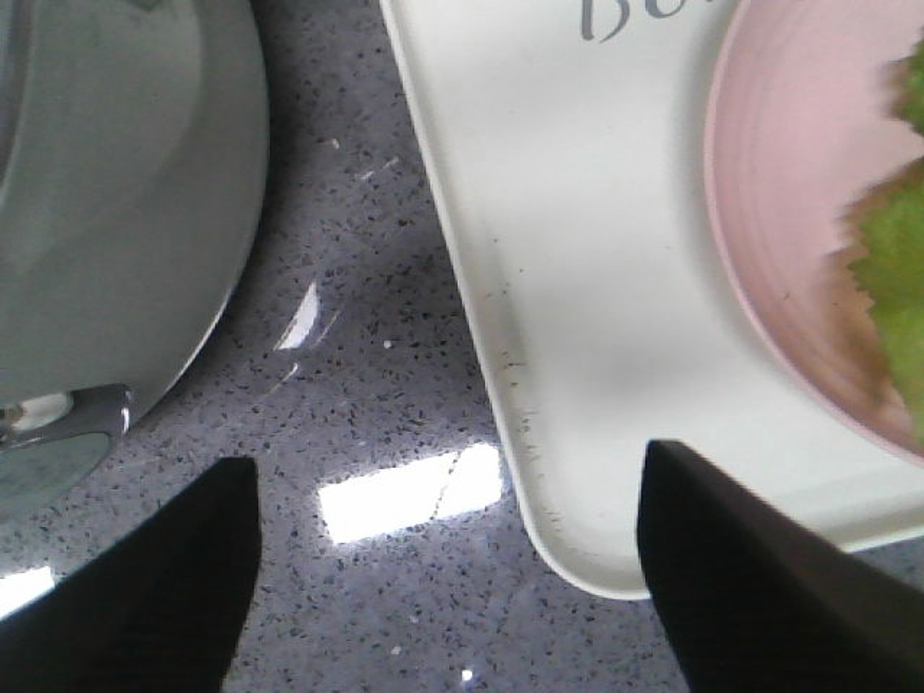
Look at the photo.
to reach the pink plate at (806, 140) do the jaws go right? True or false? true
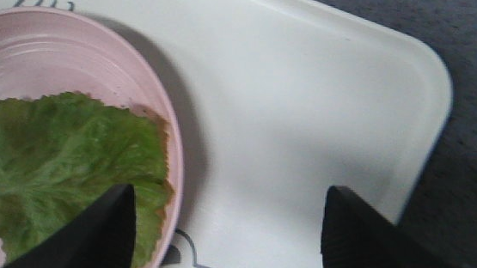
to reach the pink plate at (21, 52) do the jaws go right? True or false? false
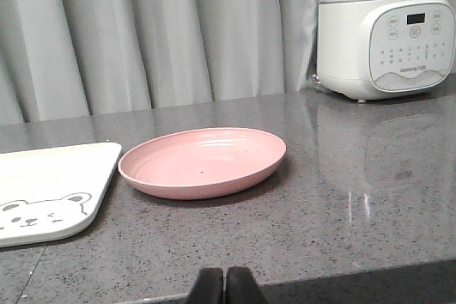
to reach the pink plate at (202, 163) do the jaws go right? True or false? false
